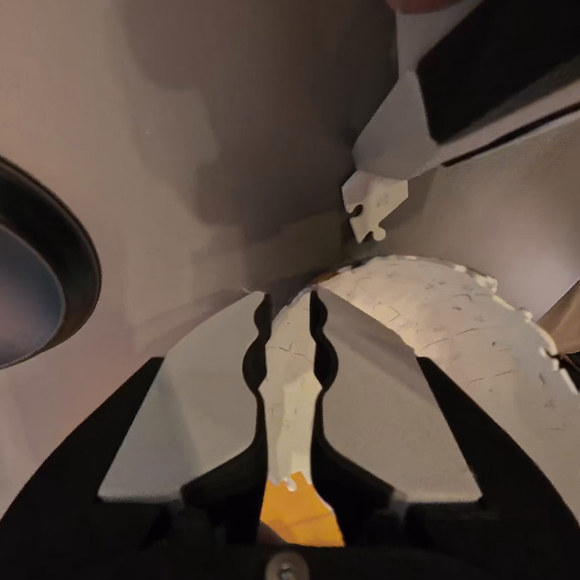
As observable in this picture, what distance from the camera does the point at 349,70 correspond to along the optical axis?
116 mm

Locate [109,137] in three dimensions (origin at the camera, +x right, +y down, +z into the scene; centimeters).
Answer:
(-5.0, -4.1, 10.6)

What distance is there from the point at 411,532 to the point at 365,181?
11.8 cm

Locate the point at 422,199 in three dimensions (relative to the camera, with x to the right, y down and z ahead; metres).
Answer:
(0.057, -0.037, 0.161)

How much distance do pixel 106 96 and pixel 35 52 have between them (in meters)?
0.02

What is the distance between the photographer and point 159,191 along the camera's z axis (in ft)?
0.40

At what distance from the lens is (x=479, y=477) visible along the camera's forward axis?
2.45 inches

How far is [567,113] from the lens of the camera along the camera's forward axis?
87mm

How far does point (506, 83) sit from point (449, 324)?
0.13 meters

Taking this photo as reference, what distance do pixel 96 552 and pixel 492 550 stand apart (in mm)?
60

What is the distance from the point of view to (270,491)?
0.29 meters

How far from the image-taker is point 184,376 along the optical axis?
0.09m

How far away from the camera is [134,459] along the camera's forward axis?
6.6 centimetres

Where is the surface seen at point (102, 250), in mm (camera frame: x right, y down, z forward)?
(-64, -12, 127)

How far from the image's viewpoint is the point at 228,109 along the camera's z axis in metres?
0.11

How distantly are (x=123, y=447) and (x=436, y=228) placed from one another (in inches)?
6.30

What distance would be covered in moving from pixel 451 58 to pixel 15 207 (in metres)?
0.11

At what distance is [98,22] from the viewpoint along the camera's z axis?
0.09 m
